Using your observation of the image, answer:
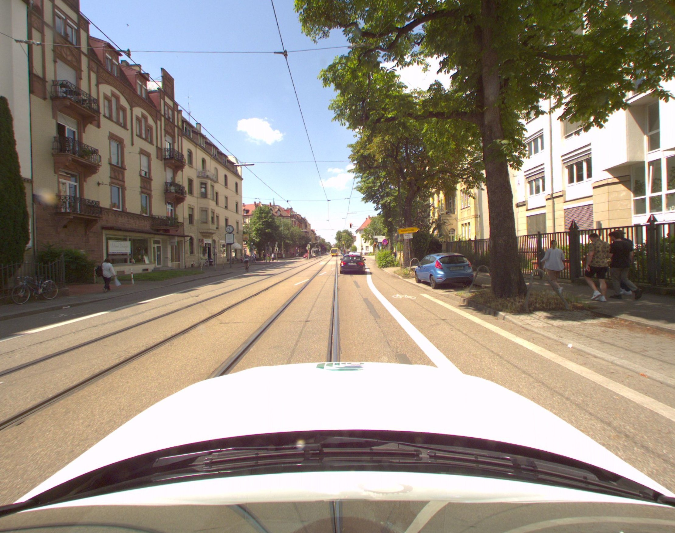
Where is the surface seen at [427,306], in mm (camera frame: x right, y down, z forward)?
(2544, 1100, 8430)

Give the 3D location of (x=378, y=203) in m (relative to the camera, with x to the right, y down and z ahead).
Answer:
(3.98, -6.02, 28.13)

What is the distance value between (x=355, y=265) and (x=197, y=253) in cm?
2448

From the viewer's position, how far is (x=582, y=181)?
17.7 metres

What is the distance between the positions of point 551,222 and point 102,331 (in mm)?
24458

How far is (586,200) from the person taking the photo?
1725 centimetres

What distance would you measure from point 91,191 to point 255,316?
69.7 feet

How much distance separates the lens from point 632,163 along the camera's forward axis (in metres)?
14.9

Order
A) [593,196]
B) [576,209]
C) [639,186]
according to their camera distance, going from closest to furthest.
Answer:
1. [639,186]
2. [593,196]
3. [576,209]

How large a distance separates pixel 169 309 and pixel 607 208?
21.3 metres

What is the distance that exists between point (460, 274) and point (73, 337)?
1185cm

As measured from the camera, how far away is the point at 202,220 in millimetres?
36388

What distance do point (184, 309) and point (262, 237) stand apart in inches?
2496

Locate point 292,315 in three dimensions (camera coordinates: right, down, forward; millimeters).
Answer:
(-1098, 1159, 7211)

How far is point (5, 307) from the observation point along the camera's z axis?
31.3 feet

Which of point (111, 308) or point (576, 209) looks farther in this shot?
point (576, 209)

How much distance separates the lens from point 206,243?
3834 centimetres

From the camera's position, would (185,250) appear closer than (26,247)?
No

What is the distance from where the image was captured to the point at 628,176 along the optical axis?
15087 millimetres

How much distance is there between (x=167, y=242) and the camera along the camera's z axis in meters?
29.7

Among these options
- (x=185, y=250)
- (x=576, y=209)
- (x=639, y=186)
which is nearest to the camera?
(x=639, y=186)

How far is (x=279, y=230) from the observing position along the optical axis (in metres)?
77.3

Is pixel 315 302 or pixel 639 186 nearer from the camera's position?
pixel 315 302
